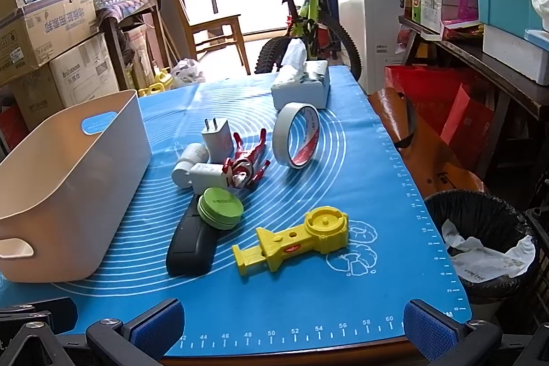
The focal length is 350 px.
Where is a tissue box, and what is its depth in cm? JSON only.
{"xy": [301, 89], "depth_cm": 55.2}
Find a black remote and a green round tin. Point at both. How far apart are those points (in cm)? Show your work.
Black remote: at (190, 243), depth ≈ 33.5 cm
Green round tin: at (221, 207), depth ≈ 35.5 cm
Offset across the image ≈ 4.6 cm
Depth offset = 35.5 − 33.5 = 2.0 cm
Total distance = √(offset across the image² + depth offset²) = √(4.6² + 2.0²) = 5.0 cm
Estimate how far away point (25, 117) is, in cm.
97.0
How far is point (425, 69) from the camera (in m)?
1.12
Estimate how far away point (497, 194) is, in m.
0.80
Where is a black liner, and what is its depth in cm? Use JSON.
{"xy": [484, 236], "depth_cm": 66.5}
